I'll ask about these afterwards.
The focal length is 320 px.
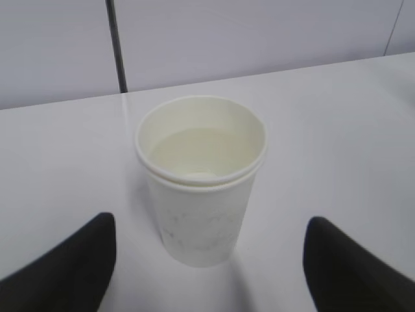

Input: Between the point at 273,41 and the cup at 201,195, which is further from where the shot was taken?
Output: the point at 273,41
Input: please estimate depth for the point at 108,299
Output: roughly 7.2in
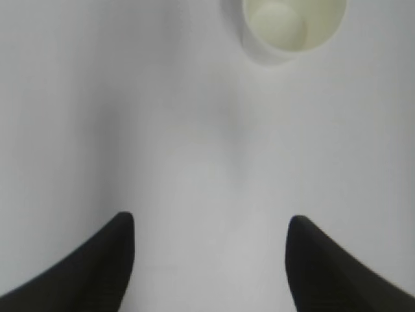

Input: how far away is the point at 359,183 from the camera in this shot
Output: roughly 12.2in
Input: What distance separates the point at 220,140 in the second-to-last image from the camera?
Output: roughly 8.4in
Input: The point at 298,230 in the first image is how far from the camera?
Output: roughly 8.8in
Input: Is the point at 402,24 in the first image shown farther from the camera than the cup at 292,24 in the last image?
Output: yes
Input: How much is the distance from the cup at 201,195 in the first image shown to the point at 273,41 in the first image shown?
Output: roughly 12.2in
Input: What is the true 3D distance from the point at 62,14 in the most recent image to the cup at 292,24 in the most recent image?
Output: roughly 8.8in
